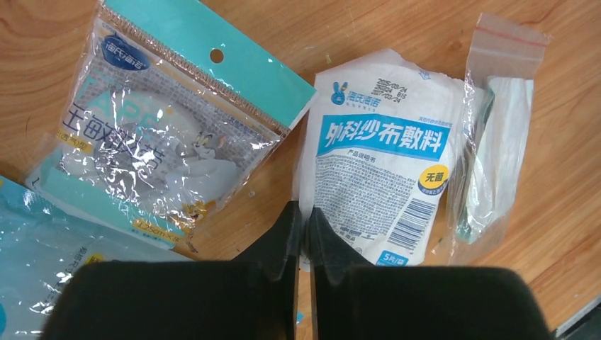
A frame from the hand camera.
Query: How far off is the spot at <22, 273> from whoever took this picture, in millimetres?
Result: The depth is 115 millimetres.
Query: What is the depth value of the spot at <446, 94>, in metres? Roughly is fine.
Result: Its depth is about 0.14 metres.
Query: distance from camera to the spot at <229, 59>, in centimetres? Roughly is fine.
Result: The spot at <229, 59> sits about 12 centimetres away.
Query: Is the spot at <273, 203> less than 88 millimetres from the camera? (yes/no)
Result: no
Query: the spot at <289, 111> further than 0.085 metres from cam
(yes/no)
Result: yes
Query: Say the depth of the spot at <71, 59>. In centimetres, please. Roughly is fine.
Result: Approximately 12 centimetres.
